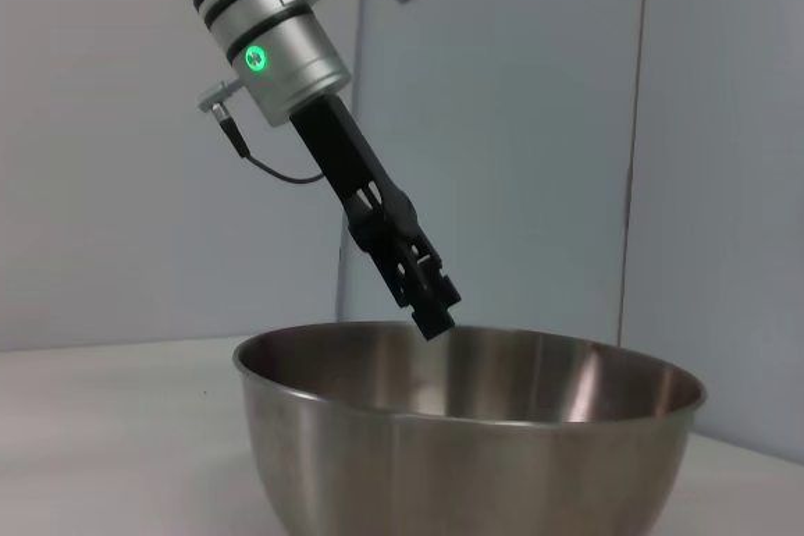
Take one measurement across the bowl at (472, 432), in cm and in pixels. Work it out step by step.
Actual size ~ 18.3 cm
Edges: (249, 429), (689, 429)
Apparent size = 689 - 249 = 440 px
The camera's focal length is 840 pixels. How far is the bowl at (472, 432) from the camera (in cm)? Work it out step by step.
Depth = focal length * actual size / apparent size = 840 * 18.3 / 440 = 34.9 cm
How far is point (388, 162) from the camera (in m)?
0.976
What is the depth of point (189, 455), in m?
0.523
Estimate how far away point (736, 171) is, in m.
0.651
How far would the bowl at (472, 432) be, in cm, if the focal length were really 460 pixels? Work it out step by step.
Depth = focal length * actual size / apparent size = 460 * 18.3 / 440 = 19.1 cm
